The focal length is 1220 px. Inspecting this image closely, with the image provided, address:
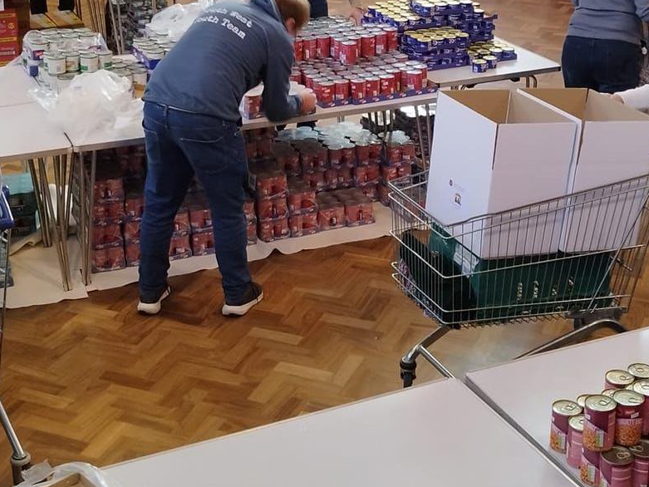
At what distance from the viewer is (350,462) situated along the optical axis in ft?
9.75

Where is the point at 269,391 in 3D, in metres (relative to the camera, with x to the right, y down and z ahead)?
(-0.22, 0.60, 4.99)

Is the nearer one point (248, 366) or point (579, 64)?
point (248, 366)

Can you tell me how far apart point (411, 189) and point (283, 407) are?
1.07m

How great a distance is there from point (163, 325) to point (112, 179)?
0.87 metres

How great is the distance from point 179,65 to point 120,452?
1614 mm

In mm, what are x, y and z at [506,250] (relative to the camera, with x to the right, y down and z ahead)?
(603, 22, 4034)

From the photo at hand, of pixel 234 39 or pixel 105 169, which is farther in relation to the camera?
pixel 105 169

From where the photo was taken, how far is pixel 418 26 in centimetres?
673

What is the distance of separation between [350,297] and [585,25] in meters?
1.93

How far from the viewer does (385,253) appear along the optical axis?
6.28 m

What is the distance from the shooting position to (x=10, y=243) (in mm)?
6186

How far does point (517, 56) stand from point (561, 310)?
299cm

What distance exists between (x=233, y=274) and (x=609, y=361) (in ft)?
8.07

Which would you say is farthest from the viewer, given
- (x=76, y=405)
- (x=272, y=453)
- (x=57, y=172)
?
(x=57, y=172)

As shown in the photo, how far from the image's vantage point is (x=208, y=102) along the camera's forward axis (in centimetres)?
503

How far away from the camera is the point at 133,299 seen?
5.83 m

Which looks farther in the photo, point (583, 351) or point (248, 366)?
point (248, 366)

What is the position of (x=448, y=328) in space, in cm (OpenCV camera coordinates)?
(41, 28, 406)

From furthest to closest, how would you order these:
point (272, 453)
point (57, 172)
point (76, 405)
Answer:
point (57, 172)
point (76, 405)
point (272, 453)

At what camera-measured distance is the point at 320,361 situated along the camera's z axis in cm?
522

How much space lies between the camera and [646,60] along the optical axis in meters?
7.20

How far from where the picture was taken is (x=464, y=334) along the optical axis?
17.7 ft
